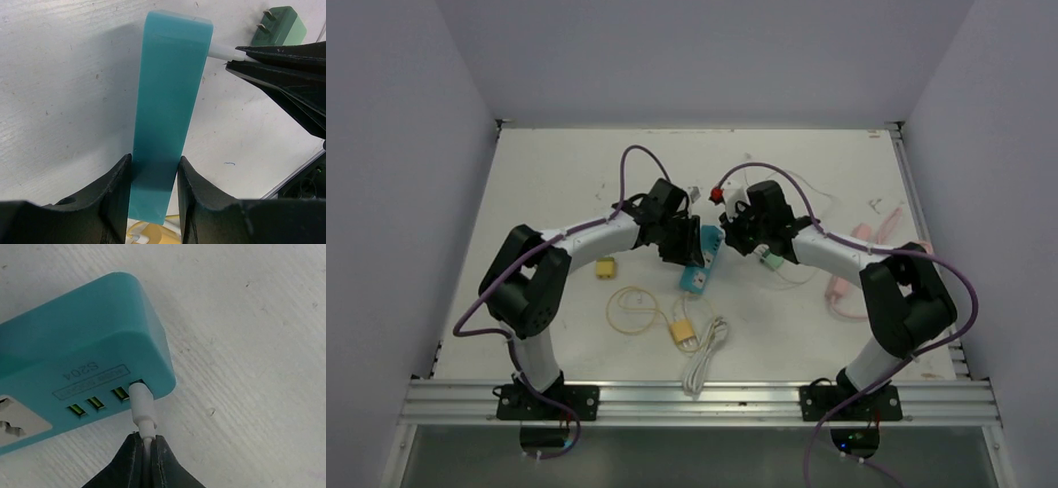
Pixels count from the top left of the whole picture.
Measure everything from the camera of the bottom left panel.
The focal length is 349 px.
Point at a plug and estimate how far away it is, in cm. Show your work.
Position in the image: (143, 407)
Opposite edges: (139, 381), (147, 437)
Size in the image = √((147 − 139)² + (437 − 381)²) = 57 px
Actual size ≈ 2.4 cm
Distance from the camera = focal length × actual size ÷ size in the image = 349 × 2.4 ÷ 57 = 14.7 cm
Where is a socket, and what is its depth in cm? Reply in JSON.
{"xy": [71, 353], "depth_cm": 12.3}
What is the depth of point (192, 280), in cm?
19.7
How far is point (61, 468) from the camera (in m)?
0.204
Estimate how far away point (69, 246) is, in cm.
19.6
